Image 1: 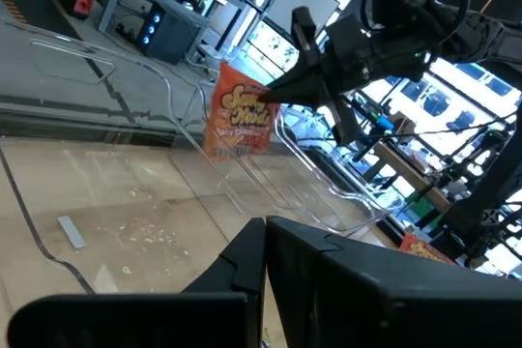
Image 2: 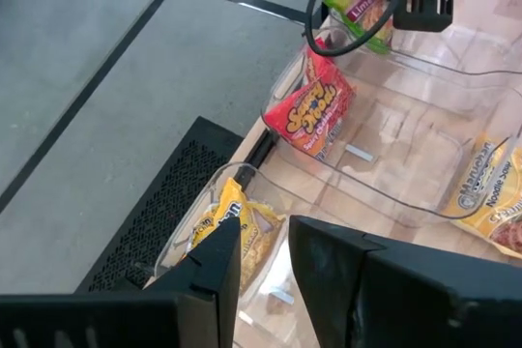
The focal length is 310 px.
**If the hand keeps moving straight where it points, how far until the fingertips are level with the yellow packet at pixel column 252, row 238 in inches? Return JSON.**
{"answer_in": 9.3}

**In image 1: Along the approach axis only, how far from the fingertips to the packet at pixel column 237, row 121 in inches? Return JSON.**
{"answer_in": 12.1}

